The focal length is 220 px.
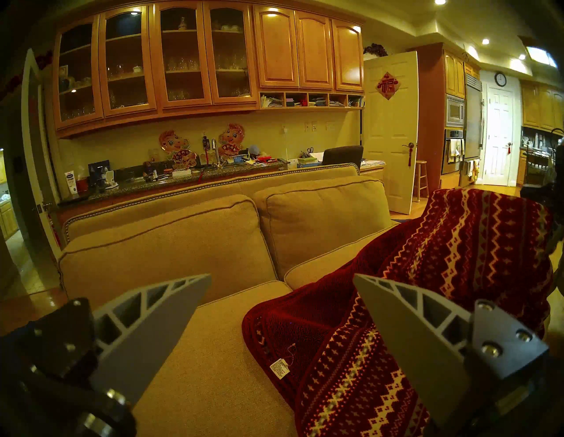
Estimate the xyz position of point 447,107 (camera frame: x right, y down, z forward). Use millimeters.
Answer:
(2450, -1660, 2720)

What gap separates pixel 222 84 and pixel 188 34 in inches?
19.49

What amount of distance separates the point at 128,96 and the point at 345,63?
2.17 metres

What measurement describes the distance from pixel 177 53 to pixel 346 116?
203.7cm

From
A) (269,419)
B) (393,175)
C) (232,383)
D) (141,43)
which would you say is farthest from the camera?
(393,175)

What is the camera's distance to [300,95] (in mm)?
2074

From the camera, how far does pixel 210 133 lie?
202.9cm

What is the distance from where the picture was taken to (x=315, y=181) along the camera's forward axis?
0.92 m

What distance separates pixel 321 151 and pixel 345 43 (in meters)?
1.24

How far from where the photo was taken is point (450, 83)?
2.64 m

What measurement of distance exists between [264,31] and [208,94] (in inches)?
31.14

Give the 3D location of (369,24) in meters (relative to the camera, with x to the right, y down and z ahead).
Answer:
(1.032, -2.314, 2.102)

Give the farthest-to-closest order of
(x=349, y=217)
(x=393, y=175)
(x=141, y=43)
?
1. (x=393, y=175)
2. (x=141, y=43)
3. (x=349, y=217)

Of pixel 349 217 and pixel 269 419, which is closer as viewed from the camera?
pixel 269 419

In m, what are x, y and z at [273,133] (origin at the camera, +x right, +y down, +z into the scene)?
(-0.090, -0.937, 2.294)

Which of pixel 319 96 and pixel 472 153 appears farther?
pixel 472 153

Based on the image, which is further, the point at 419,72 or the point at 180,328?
the point at 419,72

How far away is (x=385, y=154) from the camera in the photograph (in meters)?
2.70

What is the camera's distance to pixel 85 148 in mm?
1559

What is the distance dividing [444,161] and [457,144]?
478mm

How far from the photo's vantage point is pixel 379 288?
0.294 feet

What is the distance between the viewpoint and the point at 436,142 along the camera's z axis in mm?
2916

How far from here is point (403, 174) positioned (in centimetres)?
260.9
